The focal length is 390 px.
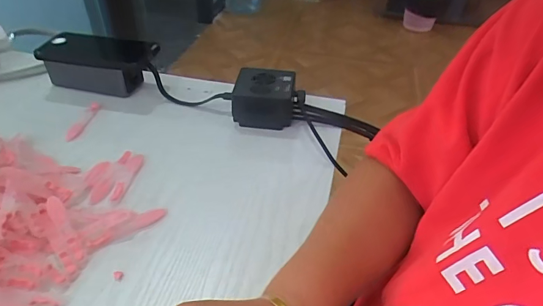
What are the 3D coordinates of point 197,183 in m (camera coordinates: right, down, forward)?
(-0.084, 0.035, 0.435)

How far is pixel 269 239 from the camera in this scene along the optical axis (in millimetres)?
374

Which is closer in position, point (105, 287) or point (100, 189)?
point (105, 287)

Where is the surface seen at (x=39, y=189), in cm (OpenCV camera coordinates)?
(-23.6, 3.7, 39.4)

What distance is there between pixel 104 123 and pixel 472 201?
42.9 centimetres

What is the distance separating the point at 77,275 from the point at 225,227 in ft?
0.447

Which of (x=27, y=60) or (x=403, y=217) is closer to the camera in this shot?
(x=403, y=217)

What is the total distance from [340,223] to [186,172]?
0.211 metres

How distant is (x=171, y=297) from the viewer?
32.7 centimetres

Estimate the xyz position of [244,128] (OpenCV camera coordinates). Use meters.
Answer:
(-0.035, -0.032, 0.508)

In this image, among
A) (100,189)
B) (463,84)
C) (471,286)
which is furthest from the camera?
(100,189)

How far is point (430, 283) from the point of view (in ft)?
0.792

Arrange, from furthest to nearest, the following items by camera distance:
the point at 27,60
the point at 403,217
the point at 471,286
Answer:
1. the point at 27,60
2. the point at 403,217
3. the point at 471,286

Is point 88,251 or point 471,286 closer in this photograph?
point 471,286

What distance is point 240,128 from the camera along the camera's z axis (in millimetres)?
509

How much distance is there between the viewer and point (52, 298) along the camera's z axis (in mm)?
319

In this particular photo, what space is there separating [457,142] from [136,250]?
28.9 centimetres

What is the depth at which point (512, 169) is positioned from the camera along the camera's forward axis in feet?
0.742

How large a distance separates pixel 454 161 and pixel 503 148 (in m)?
0.054

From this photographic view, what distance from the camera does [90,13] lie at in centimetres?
121.9

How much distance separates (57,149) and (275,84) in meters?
0.283

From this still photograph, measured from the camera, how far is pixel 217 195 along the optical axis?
0.418m

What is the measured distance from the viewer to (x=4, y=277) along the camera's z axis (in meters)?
0.322
